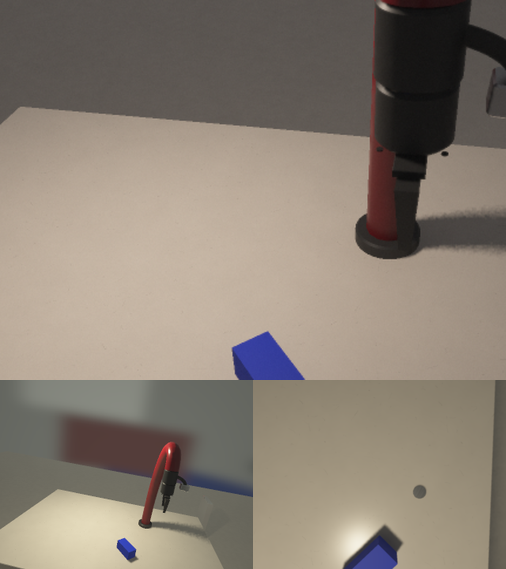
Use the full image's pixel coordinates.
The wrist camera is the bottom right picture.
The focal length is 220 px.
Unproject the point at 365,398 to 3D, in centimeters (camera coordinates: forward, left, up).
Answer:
(39.5, 2.4, 13.6)

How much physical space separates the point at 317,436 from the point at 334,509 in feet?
0.451

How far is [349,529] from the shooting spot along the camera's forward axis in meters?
0.412

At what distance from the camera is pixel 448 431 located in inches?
15.40

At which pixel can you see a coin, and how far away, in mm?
[419,492], 399 mm

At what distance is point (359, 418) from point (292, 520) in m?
0.225

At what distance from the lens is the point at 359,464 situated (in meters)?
0.403

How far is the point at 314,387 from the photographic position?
398mm

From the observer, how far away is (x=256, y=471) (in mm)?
413

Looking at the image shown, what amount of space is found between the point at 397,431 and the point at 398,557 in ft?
0.776

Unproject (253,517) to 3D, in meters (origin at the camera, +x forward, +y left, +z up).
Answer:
(0.419, 0.229, -0.079)

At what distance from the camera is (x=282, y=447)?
408 mm

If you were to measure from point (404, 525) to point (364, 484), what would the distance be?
10.7cm

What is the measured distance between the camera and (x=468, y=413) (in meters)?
0.387

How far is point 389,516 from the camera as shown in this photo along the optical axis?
40.7cm

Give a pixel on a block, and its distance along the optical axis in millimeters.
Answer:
[373,561], 367 millimeters
